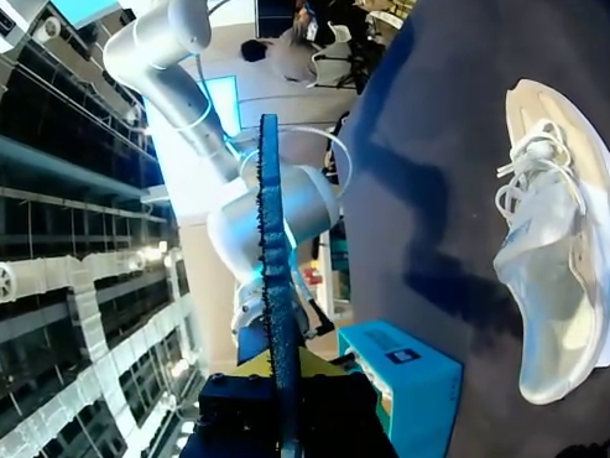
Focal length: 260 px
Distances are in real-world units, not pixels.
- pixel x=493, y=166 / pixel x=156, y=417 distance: 7.11 meters
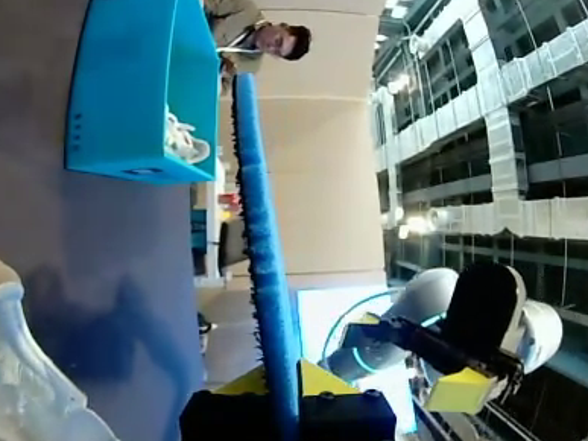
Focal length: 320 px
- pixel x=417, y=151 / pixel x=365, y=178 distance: 4.43 meters
